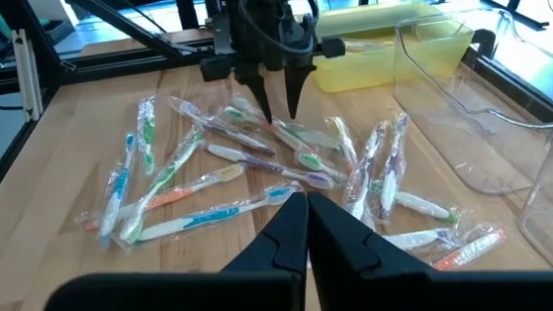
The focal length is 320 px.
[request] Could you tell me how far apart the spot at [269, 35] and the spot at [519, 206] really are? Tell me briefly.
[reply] Going straight from the spot at [269, 35] to the spot at [519, 206] covers 31.3 cm.
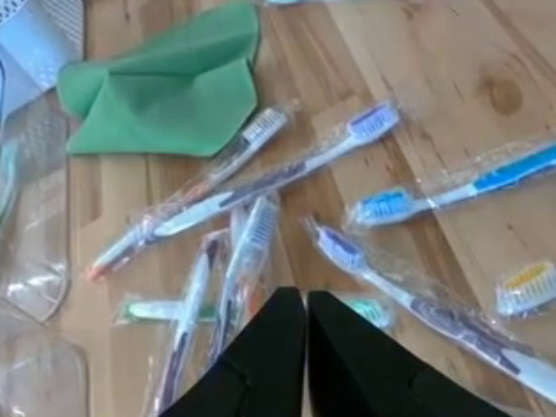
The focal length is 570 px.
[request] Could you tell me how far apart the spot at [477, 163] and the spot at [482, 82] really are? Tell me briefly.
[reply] Going straight from the spot at [477, 163] to the spot at [482, 82] covers 5.9 cm.
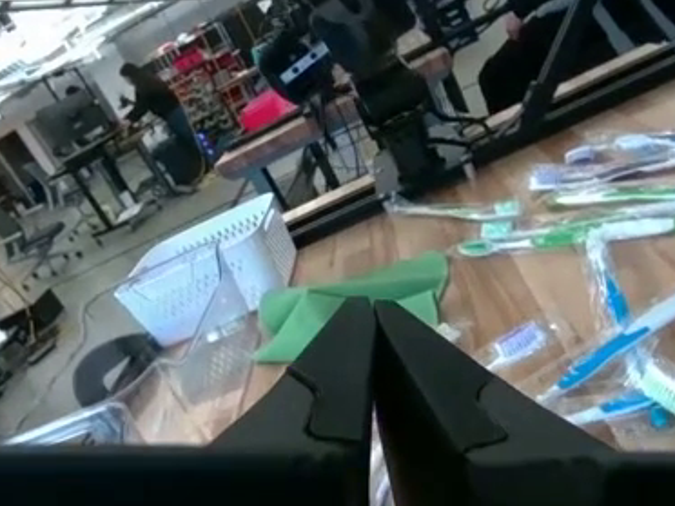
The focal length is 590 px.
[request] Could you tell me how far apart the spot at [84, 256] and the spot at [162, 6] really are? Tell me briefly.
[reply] Going straight from the spot at [84, 256] to the spot at [162, 6] covers 242.4 cm.
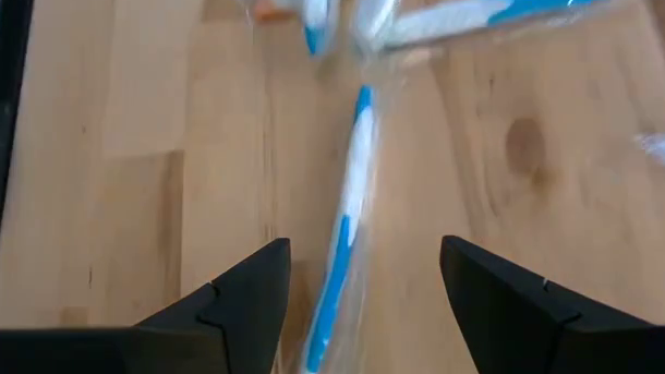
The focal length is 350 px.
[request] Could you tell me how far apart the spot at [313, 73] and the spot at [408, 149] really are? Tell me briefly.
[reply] Going straight from the spot at [313, 73] to the spot at [408, 149] covers 5.7 cm.
